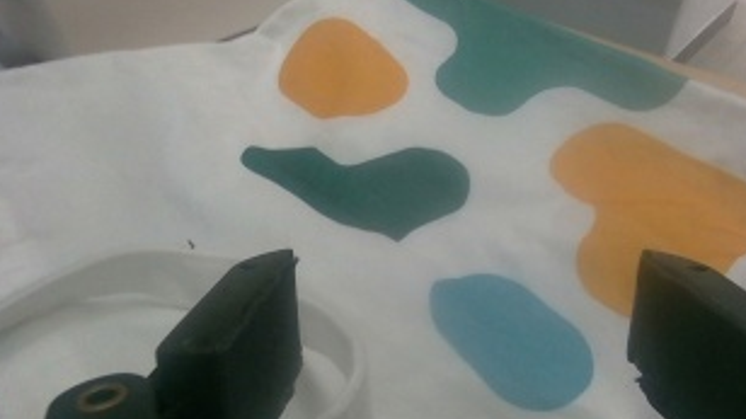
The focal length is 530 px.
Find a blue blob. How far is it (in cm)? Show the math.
Pixel: (524, 347)
Opposite edges: (454, 278), (574, 398)
Apparent size = sqrt((574 - 454)^2 + (398 - 278)^2) = 170 px
Physical size ≈ 6.8 cm
Depth = focal length * physical size / apparent size = 530 * 6.8 / 170 = 21.2 cm
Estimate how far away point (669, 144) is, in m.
0.266
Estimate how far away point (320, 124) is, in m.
0.309
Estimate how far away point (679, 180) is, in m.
0.256
